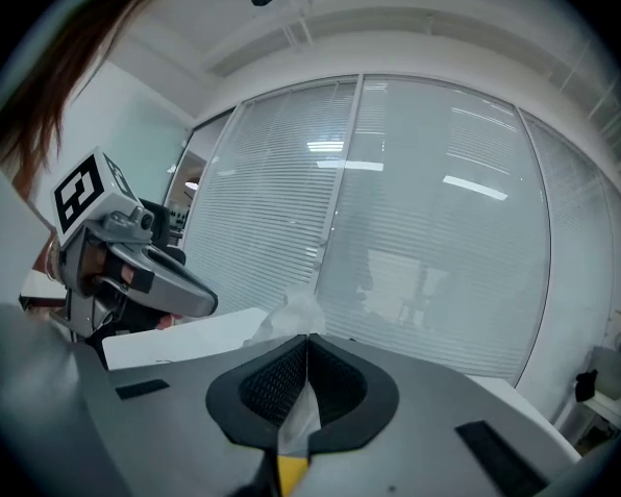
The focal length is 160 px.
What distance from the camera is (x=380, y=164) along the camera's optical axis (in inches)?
23.64

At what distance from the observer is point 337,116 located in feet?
2.37

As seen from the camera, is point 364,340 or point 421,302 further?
point 364,340

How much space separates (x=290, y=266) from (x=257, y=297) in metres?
0.23

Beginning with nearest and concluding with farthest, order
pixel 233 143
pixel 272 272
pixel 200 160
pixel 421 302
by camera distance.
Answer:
pixel 421 302 → pixel 272 272 → pixel 233 143 → pixel 200 160

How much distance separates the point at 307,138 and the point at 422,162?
585 mm

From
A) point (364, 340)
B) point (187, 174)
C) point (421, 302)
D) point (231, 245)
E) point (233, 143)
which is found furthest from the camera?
point (187, 174)

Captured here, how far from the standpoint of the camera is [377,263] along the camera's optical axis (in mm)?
557

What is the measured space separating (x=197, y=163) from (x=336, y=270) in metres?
2.14

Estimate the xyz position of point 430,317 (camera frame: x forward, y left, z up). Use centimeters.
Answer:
(45.1, -43.3, -24.4)

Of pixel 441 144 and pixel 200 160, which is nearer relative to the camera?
pixel 441 144

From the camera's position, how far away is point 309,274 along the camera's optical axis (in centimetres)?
64.8

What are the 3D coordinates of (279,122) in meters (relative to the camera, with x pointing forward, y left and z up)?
(0.870, 0.203, 0.825)

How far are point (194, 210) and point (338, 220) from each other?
3.526 ft

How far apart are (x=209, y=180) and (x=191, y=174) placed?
128.6 centimetres

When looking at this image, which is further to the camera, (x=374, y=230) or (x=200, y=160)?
(x=200, y=160)

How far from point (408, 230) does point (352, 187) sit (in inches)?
11.44

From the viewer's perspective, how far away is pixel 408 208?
0.54m

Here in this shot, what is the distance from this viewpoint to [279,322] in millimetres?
113

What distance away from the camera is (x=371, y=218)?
0.59m

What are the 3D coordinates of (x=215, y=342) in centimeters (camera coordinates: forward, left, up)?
(36.1, 26.9, -26.0)

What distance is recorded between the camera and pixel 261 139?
90.0 centimetres

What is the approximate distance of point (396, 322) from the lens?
0.50 meters
